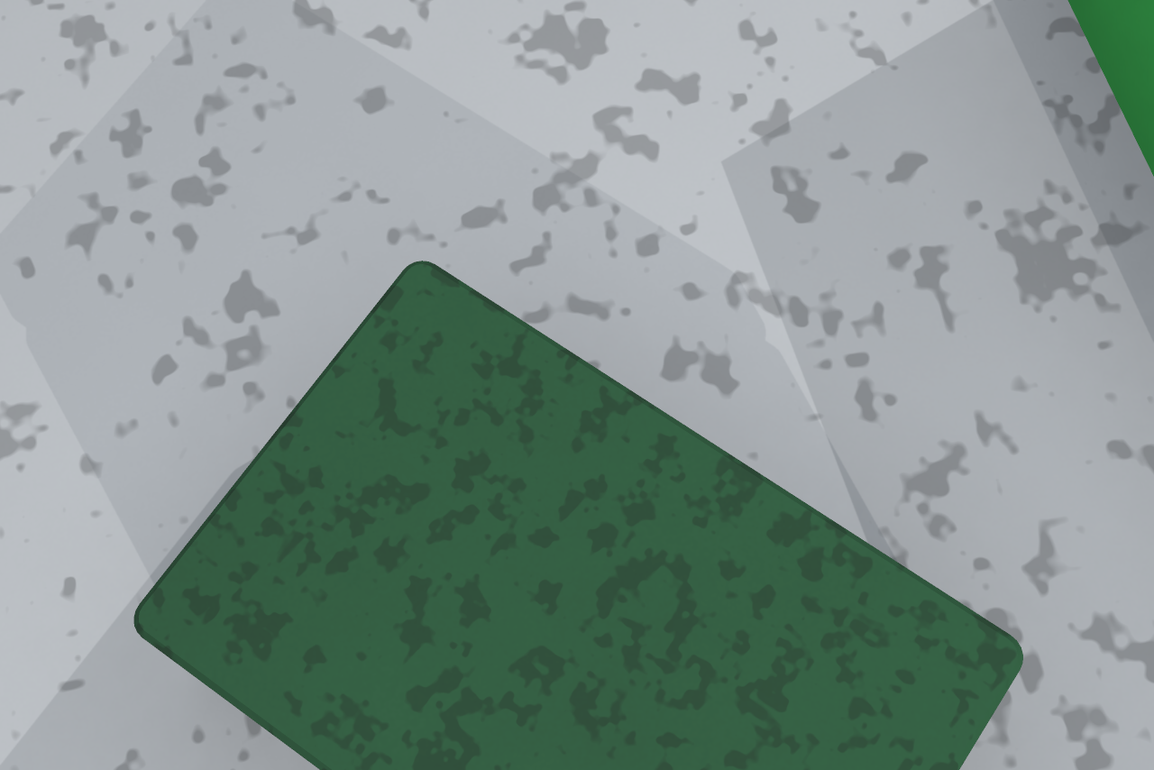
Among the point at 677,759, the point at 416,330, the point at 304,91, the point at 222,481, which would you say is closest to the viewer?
the point at 677,759

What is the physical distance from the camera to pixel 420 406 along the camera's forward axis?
0.241 metres

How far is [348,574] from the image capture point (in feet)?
0.762

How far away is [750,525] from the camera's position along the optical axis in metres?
0.233

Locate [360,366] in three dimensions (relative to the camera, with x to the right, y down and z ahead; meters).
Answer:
(-0.033, -0.003, 0.243)

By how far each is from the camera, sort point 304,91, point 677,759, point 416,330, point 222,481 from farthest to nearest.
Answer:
point 304,91, point 222,481, point 416,330, point 677,759

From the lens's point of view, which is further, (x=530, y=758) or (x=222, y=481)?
(x=222, y=481)

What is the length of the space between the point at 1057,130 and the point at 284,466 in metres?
0.157

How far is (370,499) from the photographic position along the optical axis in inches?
9.29

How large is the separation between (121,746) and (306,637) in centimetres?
5.5

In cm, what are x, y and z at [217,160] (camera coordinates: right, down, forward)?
(-6.7, -4.2, 29.9)

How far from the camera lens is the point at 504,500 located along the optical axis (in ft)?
0.772

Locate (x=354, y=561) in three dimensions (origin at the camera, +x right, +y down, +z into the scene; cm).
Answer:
(-3.2, 2.6, 23.3)

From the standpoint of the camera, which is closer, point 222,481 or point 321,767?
point 321,767

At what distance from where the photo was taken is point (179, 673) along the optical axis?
0.875 ft

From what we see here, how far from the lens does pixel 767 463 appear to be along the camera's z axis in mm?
276

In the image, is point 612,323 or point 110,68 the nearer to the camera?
point 612,323

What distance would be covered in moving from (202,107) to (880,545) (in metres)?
0.150

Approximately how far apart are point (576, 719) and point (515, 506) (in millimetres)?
32

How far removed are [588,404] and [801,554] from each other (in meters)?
0.039

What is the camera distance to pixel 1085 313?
0.284m

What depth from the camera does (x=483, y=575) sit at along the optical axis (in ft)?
0.760

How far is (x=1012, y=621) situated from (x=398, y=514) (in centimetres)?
10.5
